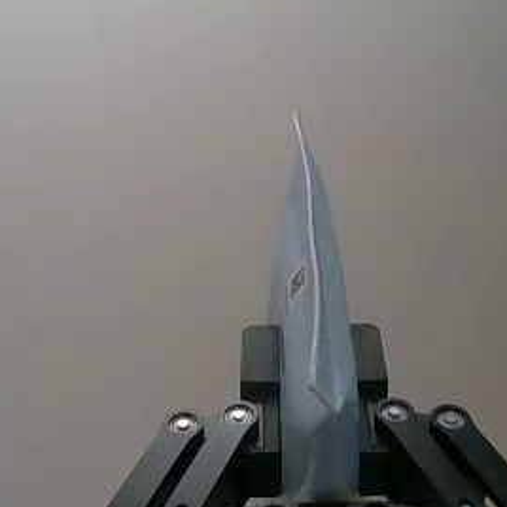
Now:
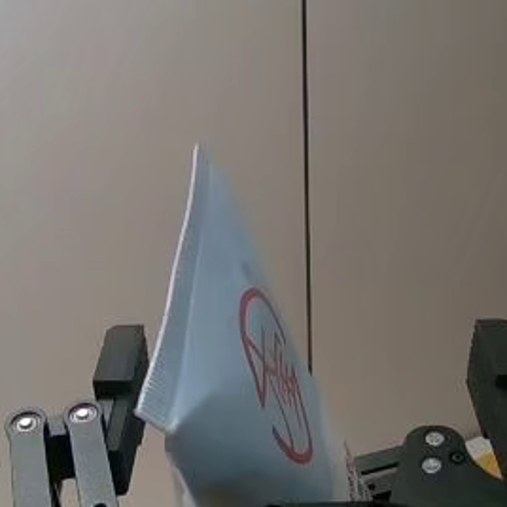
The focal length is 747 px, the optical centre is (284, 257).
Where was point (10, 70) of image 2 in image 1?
[388, 207]
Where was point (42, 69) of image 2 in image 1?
[413, 206]
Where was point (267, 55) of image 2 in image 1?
out of view
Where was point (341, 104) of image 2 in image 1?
out of view
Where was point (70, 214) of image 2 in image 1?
[423, 331]
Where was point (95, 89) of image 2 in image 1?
[454, 224]
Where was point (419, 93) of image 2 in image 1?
out of view
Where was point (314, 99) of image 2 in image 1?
out of view
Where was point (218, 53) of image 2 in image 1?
out of view
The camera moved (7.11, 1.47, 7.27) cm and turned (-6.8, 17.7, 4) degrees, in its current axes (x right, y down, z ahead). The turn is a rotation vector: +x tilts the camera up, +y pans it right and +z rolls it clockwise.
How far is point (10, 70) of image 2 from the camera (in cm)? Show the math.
Match in image 1: (388, 207)
Lens distortion: small
Without the rotation = (388, 207) rotated by (6.8, -17.7, -4) degrees = (148, 116)
Disparity in x = 148 - 10 = 138 px
Pixels from centre = 148 - 284 = -136 px
Depth = (focal length · move right - pixels from centre · move ahead) / disparity = (747 · 7.11 - (-136) · 7.27) / 138 = (5311.17 - (-988.72)) / 138 = 6299.89 / 138 = 45.7 cm
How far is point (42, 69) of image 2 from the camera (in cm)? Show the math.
Match in image 1: (413, 206)
Lens distortion: small
Without the rotation = (413, 206) rotated by (6.8, -17.7, -4) degrees = (173, 115)
Disparity in x = 173 - 42 = 131 px
Pixels from centre = 173 - 284 = -111 px
Depth = (focal length · move right - pixels from centre · move ahead) / disparity = (747 · 7.11 - (-111) · 7.27) / 131 = (5311.17 - (-806.97)) / 131 = 6118.14 / 131 = 46.7 cm
